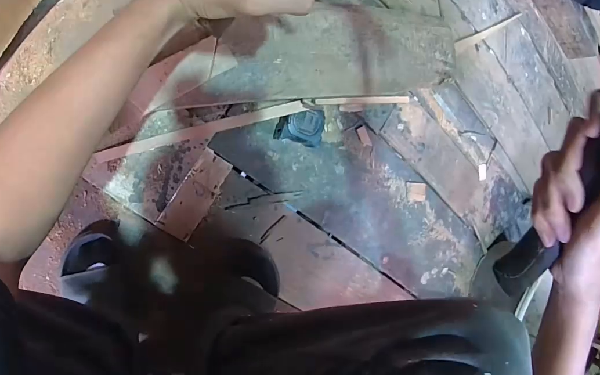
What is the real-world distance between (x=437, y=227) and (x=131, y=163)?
23.55 inches

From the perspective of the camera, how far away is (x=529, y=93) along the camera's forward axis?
81.6 centimetres

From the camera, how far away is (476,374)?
173mm

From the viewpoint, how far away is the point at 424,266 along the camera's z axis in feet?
2.348

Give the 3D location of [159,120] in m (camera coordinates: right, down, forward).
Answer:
(-0.203, -0.100, 0.488)

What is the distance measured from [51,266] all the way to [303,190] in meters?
0.429

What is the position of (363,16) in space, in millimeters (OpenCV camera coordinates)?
(114, -261, 511)

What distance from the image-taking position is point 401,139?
2.130ft

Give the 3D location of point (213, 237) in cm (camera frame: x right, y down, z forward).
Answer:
(-13.5, 7.9, 54.7)

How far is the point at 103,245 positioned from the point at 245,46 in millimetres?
351

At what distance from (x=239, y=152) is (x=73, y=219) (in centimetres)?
27.8

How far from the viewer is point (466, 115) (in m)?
0.724

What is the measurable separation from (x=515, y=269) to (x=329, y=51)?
38.1cm

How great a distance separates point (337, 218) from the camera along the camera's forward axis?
623 mm

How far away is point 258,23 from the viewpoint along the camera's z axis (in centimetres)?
44.7

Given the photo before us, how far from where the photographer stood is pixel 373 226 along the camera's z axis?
65.0cm

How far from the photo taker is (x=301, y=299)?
609mm

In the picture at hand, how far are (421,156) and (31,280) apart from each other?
734 mm
